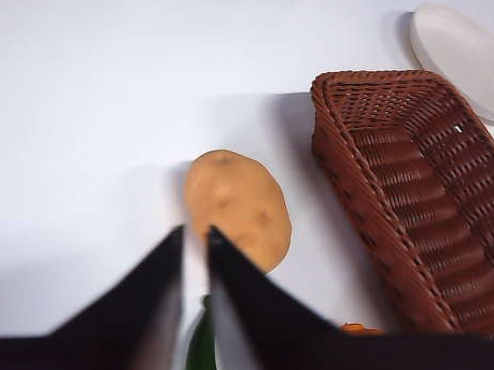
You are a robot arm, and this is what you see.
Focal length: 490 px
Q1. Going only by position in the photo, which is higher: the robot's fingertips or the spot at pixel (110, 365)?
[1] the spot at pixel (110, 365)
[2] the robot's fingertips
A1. 2

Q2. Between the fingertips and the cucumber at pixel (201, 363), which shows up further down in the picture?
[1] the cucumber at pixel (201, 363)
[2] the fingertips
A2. 1

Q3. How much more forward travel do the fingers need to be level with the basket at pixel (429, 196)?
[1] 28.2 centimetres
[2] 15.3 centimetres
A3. 1

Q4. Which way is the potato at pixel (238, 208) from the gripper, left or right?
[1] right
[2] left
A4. 1

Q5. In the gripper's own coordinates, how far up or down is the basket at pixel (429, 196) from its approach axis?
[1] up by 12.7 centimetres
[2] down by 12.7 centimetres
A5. 2

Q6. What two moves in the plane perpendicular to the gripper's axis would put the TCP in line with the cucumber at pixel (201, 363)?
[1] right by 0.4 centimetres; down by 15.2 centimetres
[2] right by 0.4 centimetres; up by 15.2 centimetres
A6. 1

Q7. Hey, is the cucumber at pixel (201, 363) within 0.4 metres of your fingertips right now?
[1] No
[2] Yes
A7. 2

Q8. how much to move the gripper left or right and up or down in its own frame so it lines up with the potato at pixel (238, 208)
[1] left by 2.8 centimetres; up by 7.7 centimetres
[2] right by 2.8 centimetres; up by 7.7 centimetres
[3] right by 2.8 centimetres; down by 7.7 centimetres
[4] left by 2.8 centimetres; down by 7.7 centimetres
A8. 3

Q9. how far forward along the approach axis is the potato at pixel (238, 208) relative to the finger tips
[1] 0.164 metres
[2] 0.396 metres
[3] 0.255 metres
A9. 1

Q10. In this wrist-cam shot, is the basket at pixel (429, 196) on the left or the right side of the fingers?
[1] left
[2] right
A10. 2

